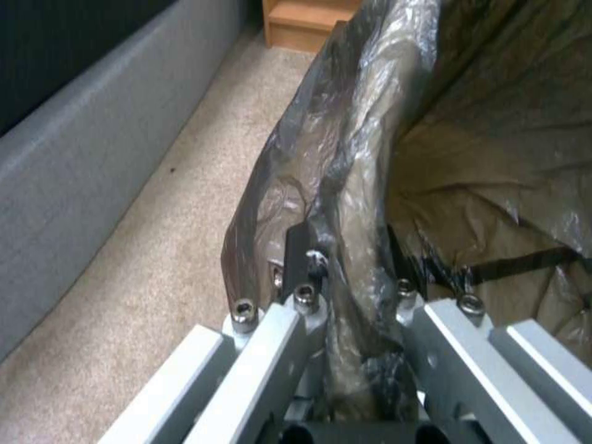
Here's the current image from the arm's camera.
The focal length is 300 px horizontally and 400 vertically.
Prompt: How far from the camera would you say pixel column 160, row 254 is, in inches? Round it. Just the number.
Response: 20

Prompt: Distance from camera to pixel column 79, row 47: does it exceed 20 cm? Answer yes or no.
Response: Yes.

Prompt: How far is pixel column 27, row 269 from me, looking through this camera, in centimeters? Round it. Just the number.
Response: 40

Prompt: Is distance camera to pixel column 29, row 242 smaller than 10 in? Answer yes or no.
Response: No.

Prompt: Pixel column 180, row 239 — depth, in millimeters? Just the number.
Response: 516

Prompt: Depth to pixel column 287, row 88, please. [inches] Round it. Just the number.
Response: 29

